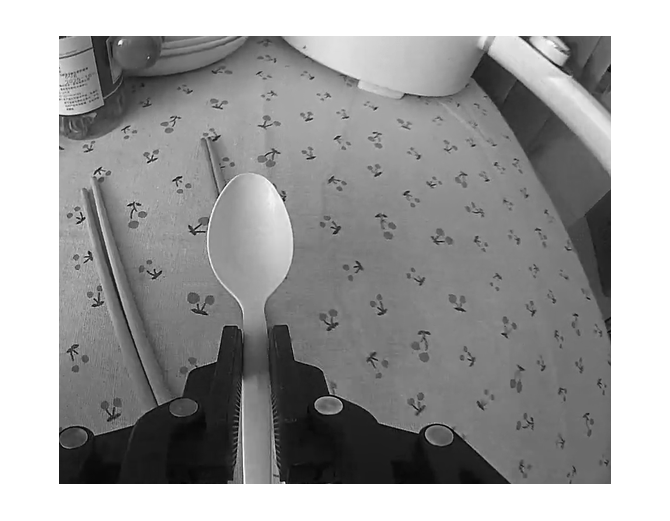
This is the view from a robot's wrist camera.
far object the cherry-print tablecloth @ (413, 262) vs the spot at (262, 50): The spot at (262, 50).
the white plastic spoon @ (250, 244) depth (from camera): 0.145 m.
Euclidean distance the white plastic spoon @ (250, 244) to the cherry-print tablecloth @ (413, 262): 0.112 m.
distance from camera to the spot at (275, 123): 0.243 m.
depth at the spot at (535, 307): 0.231 m.
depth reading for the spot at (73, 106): 0.165 m.
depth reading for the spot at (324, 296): 0.191 m.
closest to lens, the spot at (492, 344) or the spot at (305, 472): The spot at (305, 472).
